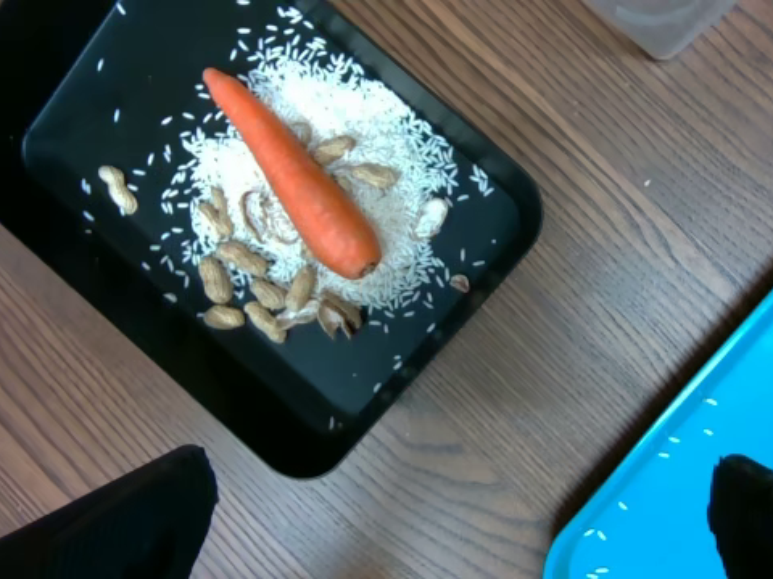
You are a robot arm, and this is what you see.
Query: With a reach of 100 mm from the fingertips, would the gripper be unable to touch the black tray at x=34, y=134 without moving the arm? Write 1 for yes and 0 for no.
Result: 1
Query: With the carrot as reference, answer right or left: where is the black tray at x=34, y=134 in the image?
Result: left
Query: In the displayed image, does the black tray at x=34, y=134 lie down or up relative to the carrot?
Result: up
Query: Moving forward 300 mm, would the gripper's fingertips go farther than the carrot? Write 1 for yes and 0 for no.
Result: 1
